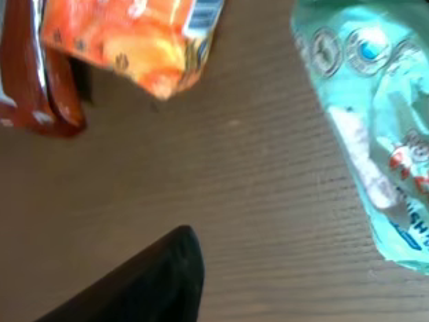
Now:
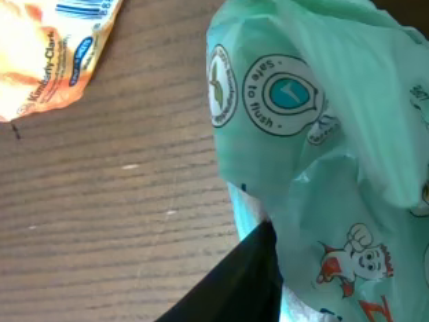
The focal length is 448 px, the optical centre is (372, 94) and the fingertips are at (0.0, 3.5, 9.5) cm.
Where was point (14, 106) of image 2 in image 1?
[170, 89]
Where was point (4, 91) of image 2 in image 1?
[164, 80]
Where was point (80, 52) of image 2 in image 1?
[200, 50]
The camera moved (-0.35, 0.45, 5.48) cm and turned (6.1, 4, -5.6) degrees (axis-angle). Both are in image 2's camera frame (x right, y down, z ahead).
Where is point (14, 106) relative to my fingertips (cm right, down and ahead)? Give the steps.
In image 1: (170, 89)
Lens distortion: small
Without the rotation = (170, 89) rotated by (-6.1, -4, 5.6) degrees = (130, 115)
Shift in x = 130 − 14 = 116 px
Pixels from centre = 130 − 372 = -242 px
Depth = (focal length × move right − pixels from centre × move ahead) ÷ shift = (448 × (-0.35) − (-242) × 5.48) ÷ 116 = (-156.8 − (-1326.16)) ÷ 116 = 1169.36 ÷ 116 = 10.1 cm
Right of the camera = (x − centre x) × depth ÷ focal length = (14 − 372) × 10.1 ÷ 448 = -8.1 cm
Down from the camera = (y − centre y) × depth ÷ focal length = (106 − 94) × 10.1 ÷ 448 = 0.3 cm
From the fingertips = (right, down, depth) − fingertips = (-8.1, 0.3, 10.1) − (0.0, 3.5, 9.5) = (-8.1, -3.2, 0.6) cm
Between the fingers? no
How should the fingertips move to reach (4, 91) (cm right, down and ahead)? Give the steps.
In image 1: (164, 80)
Lens distortion: small
Without the rotation = (164, 80) rotated by (-6.1, -4, 5.6) degrees = (125, 105)
Shift in x = 125 − 4 = 121 px
Pixels from centre = 125 − 372 = -247 px
Depth = (focal length × move right − pixels from centre × move ahead) ÷ shift = (448 × (-0.35) − (-247) × 5.48) ÷ 121 = (-156.8 − (-1353.56)) ÷ 121 = 1196.76 ÷ 121 = 9.9 cm
Right of the camera = (x − centre x) × depth ÷ focal length = (4 − 372) × 9.9 ÷ 448 = -8.1 cm
Down from the camera = (y − centre y) × depth ÷ focal length = (91 − 94) × 9.9 ÷ 448 = -0.1 cm
From the fingertips = (right, down, depth) − fingertips = (-8.1, -0.1, 9.9) − (0.0, 3.5, 9.5) = (-8.1, -3.6, 0.4) cm
Between the fingers? no
